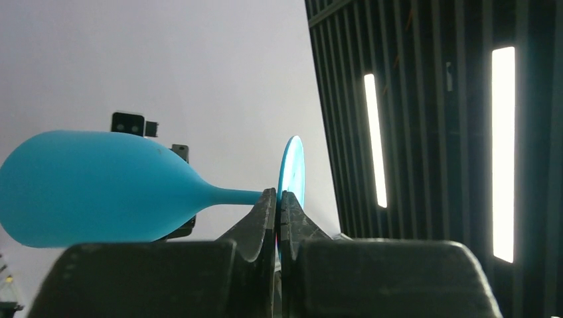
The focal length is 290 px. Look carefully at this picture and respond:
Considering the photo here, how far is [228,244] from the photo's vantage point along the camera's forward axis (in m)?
0.035

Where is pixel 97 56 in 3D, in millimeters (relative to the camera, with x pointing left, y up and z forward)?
(450, 254, 696)

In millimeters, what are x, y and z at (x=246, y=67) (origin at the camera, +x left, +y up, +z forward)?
(100, 266, 821)

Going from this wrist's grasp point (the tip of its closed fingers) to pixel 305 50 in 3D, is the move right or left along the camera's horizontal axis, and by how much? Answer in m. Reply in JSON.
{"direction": "right", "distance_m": 0.075}

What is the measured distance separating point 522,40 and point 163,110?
1591 millimetres

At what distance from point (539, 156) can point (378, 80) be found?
1138mm

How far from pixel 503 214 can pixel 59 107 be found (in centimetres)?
196.5

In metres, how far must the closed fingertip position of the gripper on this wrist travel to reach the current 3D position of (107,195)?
0.090

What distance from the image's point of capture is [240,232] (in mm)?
88

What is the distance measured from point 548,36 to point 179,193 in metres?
1.785

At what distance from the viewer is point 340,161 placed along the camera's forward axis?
292.5 centimetres

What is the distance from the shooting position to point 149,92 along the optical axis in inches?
29.38

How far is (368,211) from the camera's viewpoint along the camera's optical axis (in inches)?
105.82

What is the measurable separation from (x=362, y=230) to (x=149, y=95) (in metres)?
2.561

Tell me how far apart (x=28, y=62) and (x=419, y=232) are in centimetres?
237.4

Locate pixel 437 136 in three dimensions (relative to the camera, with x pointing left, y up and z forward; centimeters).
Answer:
(-103.8, 15.4, 189.5)

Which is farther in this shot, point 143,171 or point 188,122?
point 188,122

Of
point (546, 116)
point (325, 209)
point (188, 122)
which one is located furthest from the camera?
point (546, 116)

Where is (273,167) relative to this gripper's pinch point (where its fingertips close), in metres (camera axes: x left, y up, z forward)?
(0.023, -0.007, 0.745)

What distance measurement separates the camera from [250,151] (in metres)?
0.862

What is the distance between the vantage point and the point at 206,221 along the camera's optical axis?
85.5 cm

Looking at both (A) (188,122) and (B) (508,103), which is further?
(B) (508,103)

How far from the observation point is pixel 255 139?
2.827 feet

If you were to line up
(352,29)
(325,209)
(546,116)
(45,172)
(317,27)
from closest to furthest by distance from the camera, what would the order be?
(45,172), (325,209), (546,116), (352,29), (317,27)

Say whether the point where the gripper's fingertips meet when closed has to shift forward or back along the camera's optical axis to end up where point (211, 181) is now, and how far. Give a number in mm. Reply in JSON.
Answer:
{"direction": "forward", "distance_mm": 686}

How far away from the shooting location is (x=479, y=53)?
1602 mm

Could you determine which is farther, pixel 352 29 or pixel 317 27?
pixel 317 27
